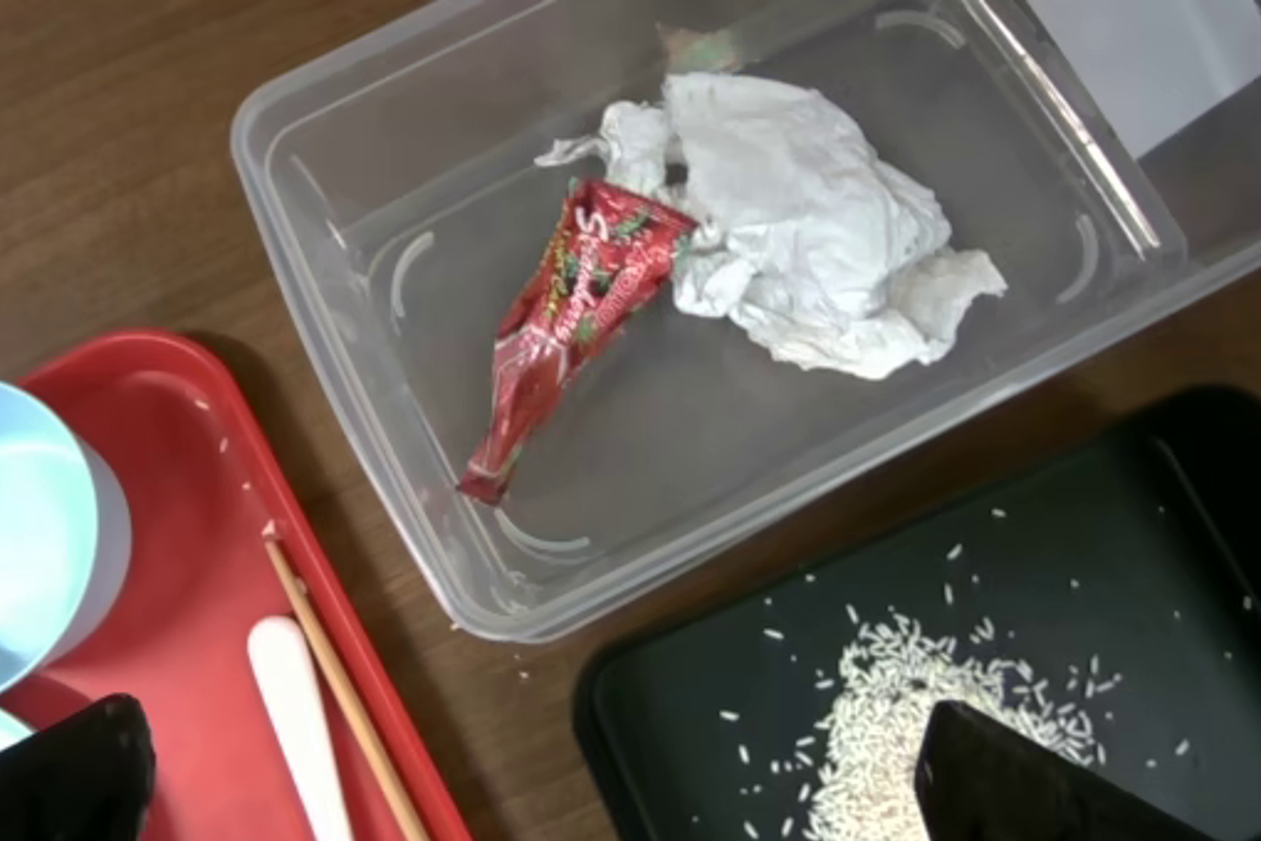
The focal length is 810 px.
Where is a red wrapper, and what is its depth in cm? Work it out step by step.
Position in the image: (604, 270)
Edges: (481, 498), (640, 196)
Apparent size = √((640 - 481)² + (498 - 196)²) = 341 px
True size ≈ 13.3 cm
Distance = focal length × true size / apparent size = 810 × 13.3 / 341 = 31.6 cm
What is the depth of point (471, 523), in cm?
31.8
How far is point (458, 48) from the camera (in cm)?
26.0
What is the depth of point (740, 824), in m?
0.296
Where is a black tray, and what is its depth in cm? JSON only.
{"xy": [1170, 523], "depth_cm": 31.0}
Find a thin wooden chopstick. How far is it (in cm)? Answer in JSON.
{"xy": [352, 706], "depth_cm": 30.2}
